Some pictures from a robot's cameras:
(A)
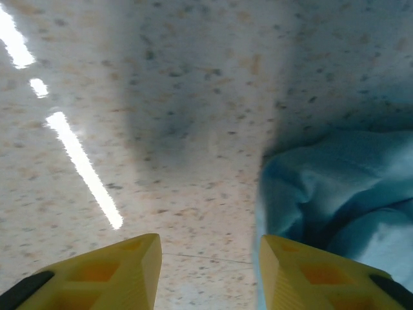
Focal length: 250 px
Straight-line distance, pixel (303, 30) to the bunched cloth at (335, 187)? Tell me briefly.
My estimate is 6.2 centimetres.
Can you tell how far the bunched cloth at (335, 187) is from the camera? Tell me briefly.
10.1 centimetres from the camera.
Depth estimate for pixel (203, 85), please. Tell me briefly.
Close to 9.6 centimetres.
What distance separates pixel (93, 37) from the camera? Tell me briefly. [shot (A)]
It's 8.0 centimetres away.
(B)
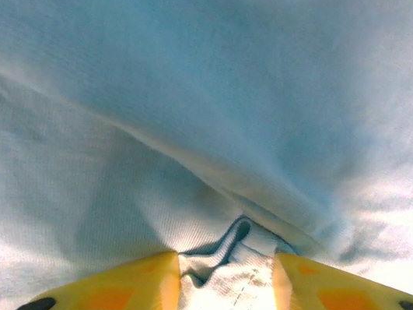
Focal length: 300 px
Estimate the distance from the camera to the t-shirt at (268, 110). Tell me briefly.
About 8.4 centimetres.
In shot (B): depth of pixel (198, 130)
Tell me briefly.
About 8.1 centimetres.
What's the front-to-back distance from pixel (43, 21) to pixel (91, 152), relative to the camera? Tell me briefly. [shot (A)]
Estimated 2.5 centimetres.
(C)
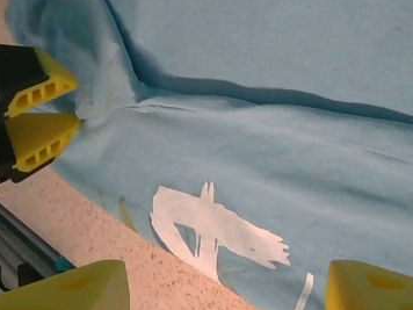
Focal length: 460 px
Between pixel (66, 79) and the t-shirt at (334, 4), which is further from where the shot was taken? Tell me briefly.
Pixel (66, 79), I'd say.
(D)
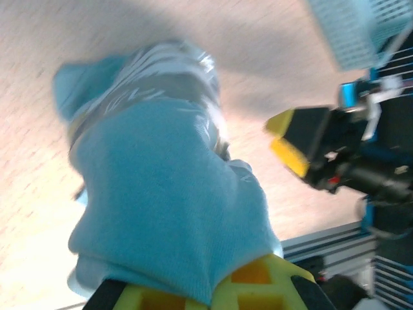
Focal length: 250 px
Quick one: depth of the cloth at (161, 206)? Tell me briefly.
Its depth is about 8.0 centimetres.
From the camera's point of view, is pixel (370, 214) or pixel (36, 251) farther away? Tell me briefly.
Pixel (370, 214) is the more distant one.
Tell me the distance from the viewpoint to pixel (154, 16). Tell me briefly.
Around 37.7 centimetres.
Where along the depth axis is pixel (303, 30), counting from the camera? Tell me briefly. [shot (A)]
9.0 centimetres.
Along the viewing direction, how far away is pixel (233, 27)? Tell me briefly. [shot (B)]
The depth is 7.8 centimetres.
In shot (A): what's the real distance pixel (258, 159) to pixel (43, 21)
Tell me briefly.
They're about 9.5 centimetres apart.
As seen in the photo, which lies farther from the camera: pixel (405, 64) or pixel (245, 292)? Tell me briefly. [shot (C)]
Pixel (245, 292), by depth.
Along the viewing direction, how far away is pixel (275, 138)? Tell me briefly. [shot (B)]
Its depth is about 8.7 centimetres.
